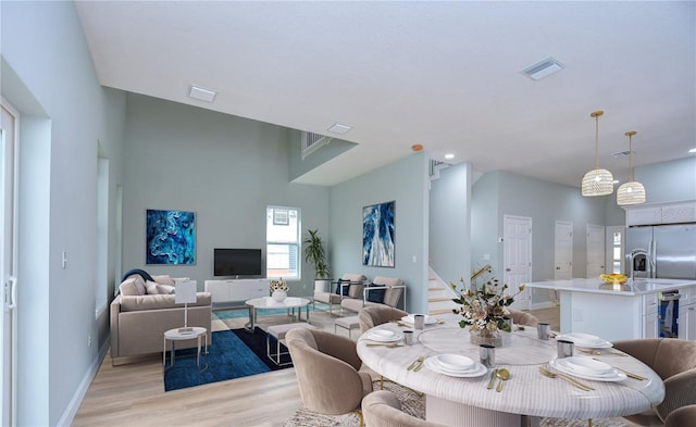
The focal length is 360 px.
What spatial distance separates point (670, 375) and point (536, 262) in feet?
21.1

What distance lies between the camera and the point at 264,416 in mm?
2770

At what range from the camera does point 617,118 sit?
4.46 meters

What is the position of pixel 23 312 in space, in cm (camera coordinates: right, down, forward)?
(-184, 56, 204)

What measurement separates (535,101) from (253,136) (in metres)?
6.38

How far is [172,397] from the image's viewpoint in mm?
3088

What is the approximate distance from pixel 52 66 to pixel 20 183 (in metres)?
0.72

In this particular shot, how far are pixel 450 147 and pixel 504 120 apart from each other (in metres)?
1.38

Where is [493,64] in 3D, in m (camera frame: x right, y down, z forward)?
(1.30, -1.34, 3.23)

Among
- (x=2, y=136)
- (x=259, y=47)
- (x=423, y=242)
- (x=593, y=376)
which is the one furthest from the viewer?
(x=423, y=242)

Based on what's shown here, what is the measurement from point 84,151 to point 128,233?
4.60 m

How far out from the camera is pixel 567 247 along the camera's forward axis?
8.91 m

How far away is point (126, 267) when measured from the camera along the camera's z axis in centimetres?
714

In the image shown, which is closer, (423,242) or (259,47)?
(259,47)

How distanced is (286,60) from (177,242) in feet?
18.6

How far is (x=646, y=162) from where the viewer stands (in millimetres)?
6688

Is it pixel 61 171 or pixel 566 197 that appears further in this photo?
pixel 566 197

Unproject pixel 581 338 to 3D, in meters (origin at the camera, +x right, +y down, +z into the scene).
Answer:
(1.36, 0.73, 2.09)

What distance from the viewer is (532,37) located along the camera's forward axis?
2795mm

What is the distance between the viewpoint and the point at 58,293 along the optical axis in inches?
92.3

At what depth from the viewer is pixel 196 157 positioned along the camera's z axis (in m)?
7.95

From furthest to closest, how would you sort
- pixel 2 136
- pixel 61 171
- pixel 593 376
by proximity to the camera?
pixel 61 171 > pixel 2 136 > pixel 593 376

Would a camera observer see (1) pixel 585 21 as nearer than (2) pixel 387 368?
No
